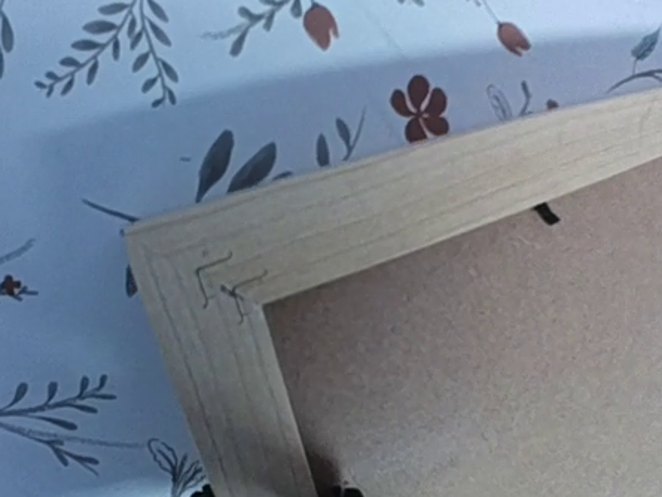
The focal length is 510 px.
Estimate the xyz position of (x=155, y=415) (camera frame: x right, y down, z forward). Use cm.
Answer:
(-3.7, 3.6, 10.0)

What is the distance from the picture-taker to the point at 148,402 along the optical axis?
9.9 cm

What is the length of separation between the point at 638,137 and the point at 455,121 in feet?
0.165

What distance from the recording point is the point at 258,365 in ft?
0.275

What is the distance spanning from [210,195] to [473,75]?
0.073 metres

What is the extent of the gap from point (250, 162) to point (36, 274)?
0.050 meters

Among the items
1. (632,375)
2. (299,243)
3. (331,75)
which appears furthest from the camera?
(632,375)

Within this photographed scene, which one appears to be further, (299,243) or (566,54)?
(566,54)

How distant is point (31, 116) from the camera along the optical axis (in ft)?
0.281

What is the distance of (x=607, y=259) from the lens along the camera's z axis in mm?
121

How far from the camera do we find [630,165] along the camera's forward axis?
11.3 cm

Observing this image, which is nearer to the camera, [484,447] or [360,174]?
[360,174]

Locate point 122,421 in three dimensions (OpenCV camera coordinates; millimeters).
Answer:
(-44, 37, 97)

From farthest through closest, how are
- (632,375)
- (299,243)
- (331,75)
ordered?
(632,375)
(331,75)
(299,243)

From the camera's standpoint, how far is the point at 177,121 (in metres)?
0.097

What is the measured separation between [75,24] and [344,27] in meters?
0.059

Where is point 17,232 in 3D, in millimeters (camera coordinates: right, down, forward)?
(-62, -3, 87)

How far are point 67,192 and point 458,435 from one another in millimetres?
100

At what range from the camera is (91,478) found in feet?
0.313

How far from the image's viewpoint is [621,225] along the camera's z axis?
122mm

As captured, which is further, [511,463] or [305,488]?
[511,463]

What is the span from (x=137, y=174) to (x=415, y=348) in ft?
0.220

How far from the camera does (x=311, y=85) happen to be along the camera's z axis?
0.106 meters
